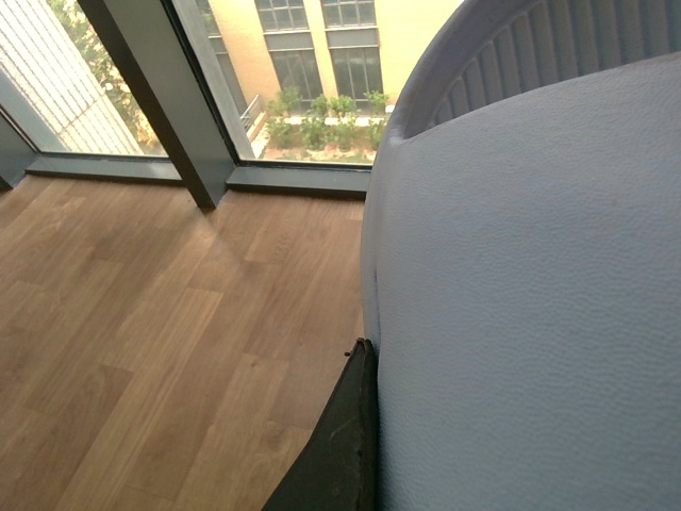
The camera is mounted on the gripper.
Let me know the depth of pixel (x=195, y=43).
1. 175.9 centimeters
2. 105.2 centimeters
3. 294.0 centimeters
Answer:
2.
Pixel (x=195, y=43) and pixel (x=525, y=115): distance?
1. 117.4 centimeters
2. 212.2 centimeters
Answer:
1.
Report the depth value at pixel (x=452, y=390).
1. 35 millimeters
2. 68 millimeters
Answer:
2.
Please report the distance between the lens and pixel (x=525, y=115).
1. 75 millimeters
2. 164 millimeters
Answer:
1.
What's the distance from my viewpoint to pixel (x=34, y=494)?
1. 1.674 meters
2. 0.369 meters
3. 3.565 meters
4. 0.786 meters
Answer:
4.
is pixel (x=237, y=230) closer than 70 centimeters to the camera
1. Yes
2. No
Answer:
2.
